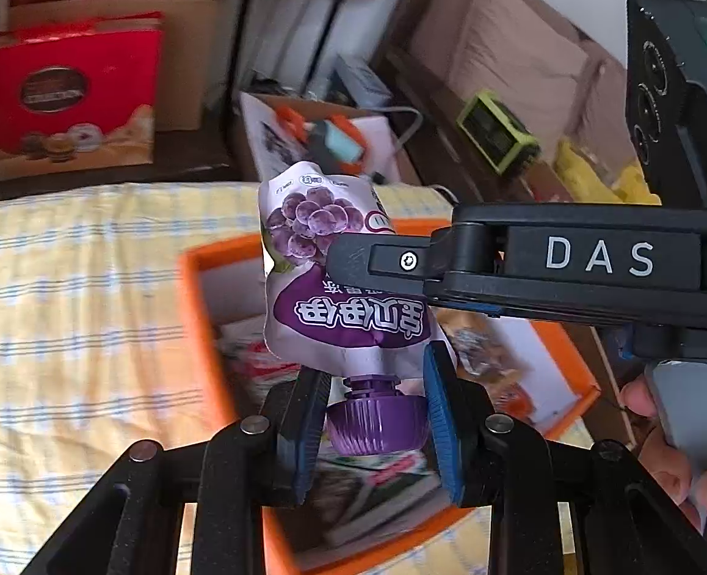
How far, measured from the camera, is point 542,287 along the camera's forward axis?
0.065m

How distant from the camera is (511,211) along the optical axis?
0.071 meters

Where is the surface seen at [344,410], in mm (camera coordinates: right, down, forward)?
(-3, 37, 111)

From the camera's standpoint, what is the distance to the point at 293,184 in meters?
0.152

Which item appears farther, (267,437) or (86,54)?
(86,54)

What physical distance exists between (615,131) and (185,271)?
60.65 inches

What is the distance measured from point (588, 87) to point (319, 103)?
103.5 centimetres

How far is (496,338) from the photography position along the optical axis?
0.308 metres

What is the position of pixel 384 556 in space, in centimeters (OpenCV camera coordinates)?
(1.1, 11.7, 13.3)

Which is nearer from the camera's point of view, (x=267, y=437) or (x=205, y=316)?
(x=267, y=437)

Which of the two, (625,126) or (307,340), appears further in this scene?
(625,126)

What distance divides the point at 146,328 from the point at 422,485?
20.5 cm

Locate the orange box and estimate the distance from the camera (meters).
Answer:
[196,291], 0.180 meters

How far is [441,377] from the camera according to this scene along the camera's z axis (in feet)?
0.335

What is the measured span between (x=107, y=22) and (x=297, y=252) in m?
0.515

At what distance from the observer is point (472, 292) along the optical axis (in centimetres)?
7.7

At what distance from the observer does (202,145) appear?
2.010 ft

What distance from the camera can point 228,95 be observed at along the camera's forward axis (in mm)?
777

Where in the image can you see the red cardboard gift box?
(61, 99)
